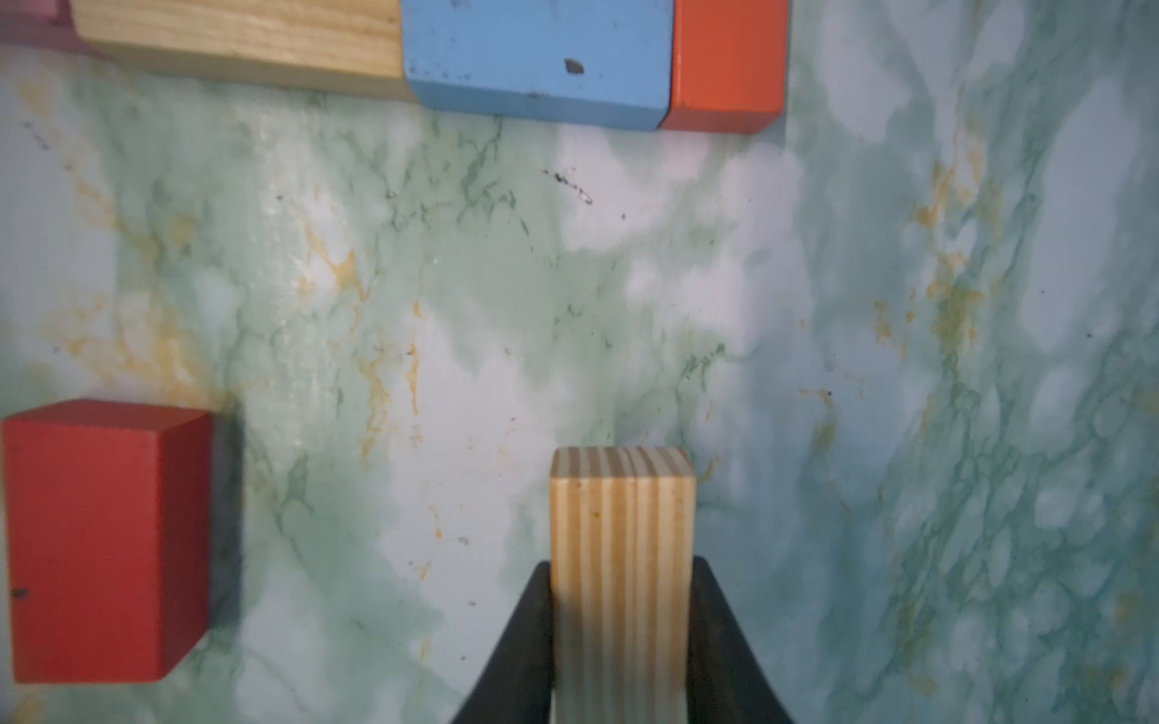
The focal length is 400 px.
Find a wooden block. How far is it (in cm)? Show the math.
Position in the image: (622, 491)
Endpoints: (552, 585), (690, 585)
Size in the image = 690 − 552 = 138 px
Actual size ≈ 2.8 cm
Distance = focal length × actual size ÷ size in the image = 400 × 2.8 ÷ 138 = 8.1 cm
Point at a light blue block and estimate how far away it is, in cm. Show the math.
Position in the image: (492, 56)
Endpoints: (404, 65), (670, 65)
Size in the image = 670 − 404 = 266 px
Actual size ≈ 6.0 cm
Distance = focal length × actual size ÷ size in the image = 400 × 6.0 ÷ 266 = 9.0 cm
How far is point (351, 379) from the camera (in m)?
0.11
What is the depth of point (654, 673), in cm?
8.1
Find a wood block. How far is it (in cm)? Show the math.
Position in the image: (730, 36)
Endpoints: (672, 61), (785, 68)
Size in the image = √((785 − 672)² + (68 − 61)²) = 113 px
Actual size ≈ 2.9 cm
Distance = focal length × actual size ÷ size in the image = 400 × 2.9 ÷ 113 = 10.3 cm
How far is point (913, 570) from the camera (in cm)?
15.6
